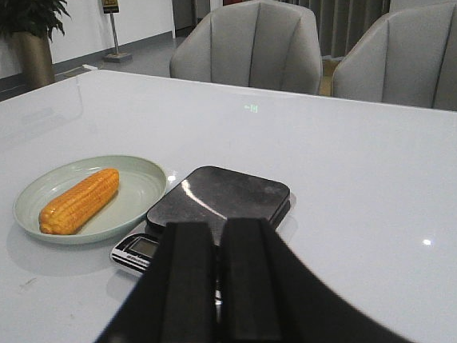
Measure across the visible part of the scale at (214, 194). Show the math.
True size ≈ 20.2 cm
Edge pixels: (123, 238), (279, 182)
Size in pixels = √((279 - 123)² + (238 - 182)²) = 166 px
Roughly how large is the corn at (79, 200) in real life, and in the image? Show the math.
True size ≈ 12.6 cm
Edge pixels: (44, 233), (114, 169)
Size in pixels = √((114 - 44)² + (233 - 169)²) = 95 px
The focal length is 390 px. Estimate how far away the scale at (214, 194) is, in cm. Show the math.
Distance = focal length × true size / size in pixels = 390 × 20.2 / 166 = 47.5 cm
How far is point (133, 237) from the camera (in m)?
0.440
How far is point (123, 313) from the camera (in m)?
0.071
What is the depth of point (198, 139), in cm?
72.5
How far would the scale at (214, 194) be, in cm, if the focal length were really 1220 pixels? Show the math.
Distance = focal length × true size / size in pixels = 1220 × 20.2 / 166 = 148.5 cm
